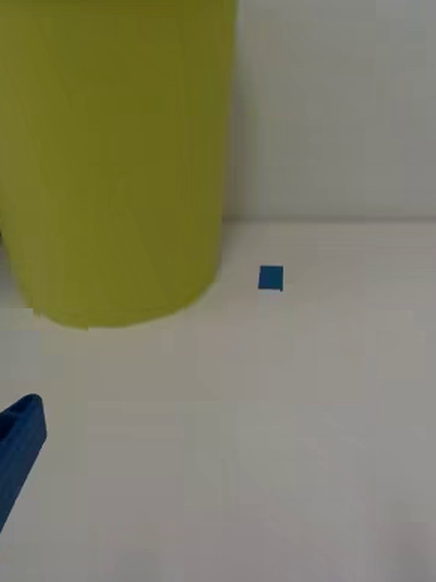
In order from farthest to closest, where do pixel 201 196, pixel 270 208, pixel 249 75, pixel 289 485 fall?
pixel 270 208 > pixel 249 75 > pixel 201 196 > pixel 289 485

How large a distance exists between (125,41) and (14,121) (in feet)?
0.27

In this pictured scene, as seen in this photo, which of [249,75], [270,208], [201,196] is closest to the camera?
[201,196]

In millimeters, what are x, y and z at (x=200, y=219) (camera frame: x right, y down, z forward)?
(-12, -51, 411)

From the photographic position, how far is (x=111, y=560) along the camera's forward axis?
0.27 m

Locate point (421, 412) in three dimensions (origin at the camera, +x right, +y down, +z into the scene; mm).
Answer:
(118, 70, 341)

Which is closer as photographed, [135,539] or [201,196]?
[135,539]

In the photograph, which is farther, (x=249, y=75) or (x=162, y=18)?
(x=249, y=75)

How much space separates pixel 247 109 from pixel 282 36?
6.9 centimetres

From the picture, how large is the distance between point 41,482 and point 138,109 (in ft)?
0.67

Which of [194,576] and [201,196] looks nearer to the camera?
[194,576]

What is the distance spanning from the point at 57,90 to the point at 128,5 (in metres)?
0.06

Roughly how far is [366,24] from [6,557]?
1.431 ft

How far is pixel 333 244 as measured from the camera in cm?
51.9

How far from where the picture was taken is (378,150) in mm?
517

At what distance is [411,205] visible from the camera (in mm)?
547

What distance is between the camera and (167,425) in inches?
13.38

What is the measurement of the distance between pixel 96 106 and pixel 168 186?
7.0 cm

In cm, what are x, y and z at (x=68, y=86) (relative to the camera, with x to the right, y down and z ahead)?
(-8.1, -11.2, 31.5)

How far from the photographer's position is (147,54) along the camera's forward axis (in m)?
0.31

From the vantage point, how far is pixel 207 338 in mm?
408

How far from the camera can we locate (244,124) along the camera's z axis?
0.51 meters

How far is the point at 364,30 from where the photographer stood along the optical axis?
0.46 metres
